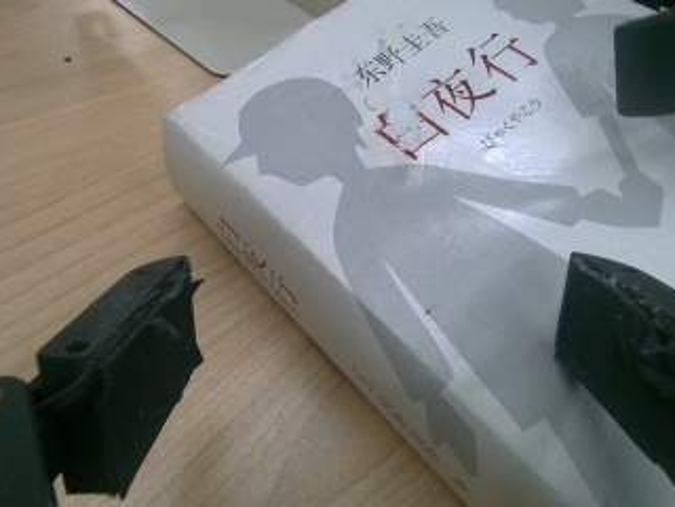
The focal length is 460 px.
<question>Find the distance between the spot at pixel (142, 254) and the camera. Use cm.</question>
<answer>15.8</answer>
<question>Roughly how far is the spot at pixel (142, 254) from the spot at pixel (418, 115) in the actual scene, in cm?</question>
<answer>10.4</answer>
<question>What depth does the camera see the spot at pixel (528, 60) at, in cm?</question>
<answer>14.9</answer>
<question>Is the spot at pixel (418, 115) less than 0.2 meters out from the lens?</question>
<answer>yes</answer>
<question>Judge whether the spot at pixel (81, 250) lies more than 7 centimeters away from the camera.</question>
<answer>yes</answer>
